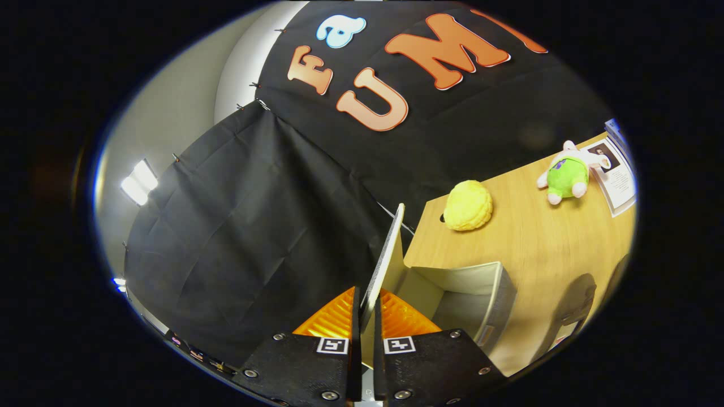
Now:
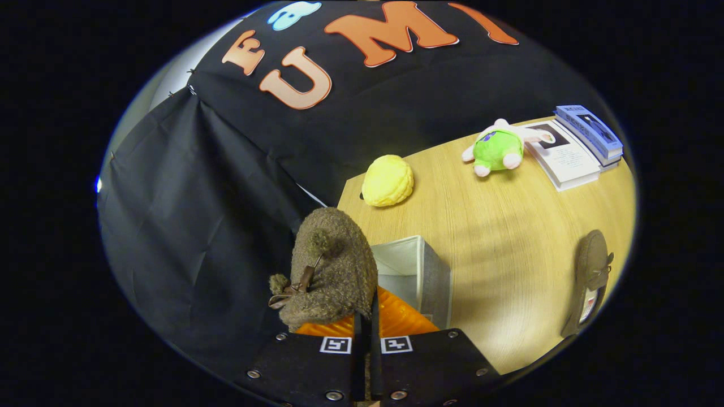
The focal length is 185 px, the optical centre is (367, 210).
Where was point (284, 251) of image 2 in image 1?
[360, 263]
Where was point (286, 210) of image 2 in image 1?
[366, 226]
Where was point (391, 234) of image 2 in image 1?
[468, 257]
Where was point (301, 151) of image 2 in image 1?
[383, 171]
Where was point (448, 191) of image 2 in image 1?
[521, 217]
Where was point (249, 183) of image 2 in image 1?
[333, 199]
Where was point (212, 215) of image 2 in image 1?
[294, 225]
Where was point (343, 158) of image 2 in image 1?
[424, 180]
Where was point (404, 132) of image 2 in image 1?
[480, 156]
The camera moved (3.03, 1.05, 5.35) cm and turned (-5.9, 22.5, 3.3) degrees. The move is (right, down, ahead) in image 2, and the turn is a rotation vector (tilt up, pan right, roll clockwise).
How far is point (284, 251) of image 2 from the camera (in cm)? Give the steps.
In image 1: (360, 263)
Lens distortion: too large to triangulate
Estimated depth ≈ 89.0 cm
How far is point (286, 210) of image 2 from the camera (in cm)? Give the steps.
In image 1: (366, 226)
Lens distortion: small
With the camera's turn undone = (366, 226) rotated by (5.9, -22.5, -3.3) degrees = (290, 209)
Parallax in x = 290 − 286 = 4 px, too small to triangulate
Estimated depth ≈ 95.8 cm
